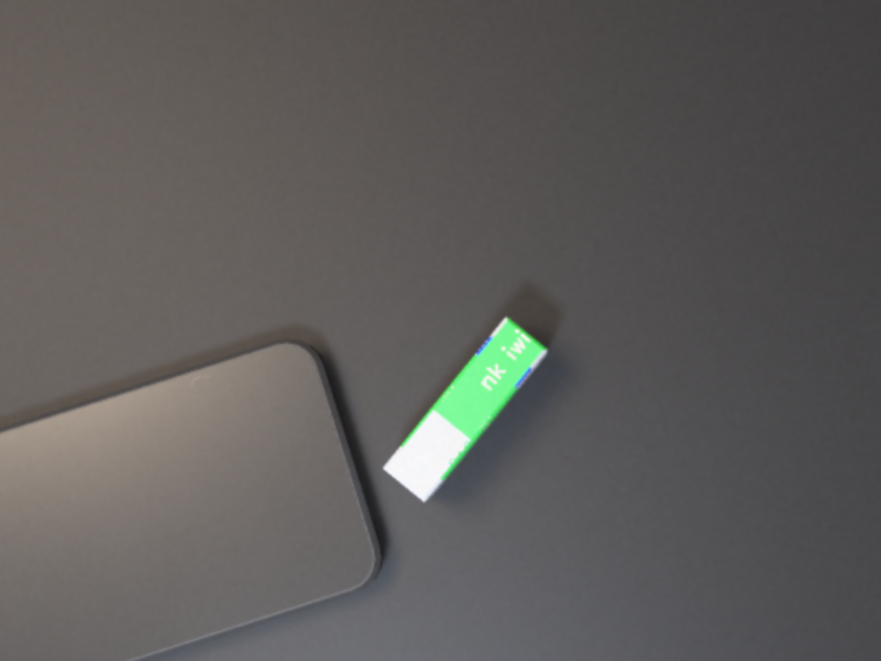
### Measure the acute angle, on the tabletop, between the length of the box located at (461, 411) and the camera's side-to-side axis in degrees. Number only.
51

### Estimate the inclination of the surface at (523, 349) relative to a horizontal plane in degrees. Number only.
0

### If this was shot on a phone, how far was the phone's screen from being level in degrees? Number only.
8

